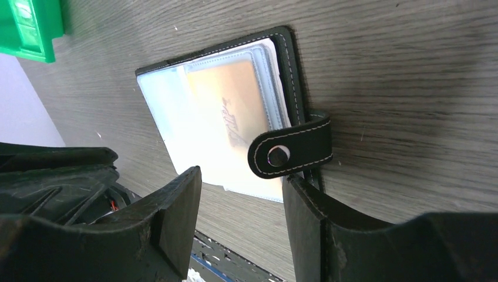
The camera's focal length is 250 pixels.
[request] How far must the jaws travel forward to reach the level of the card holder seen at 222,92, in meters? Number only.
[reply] 0.036
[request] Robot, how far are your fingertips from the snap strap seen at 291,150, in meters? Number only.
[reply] 0.053
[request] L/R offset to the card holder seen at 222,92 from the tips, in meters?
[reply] 0.011 left
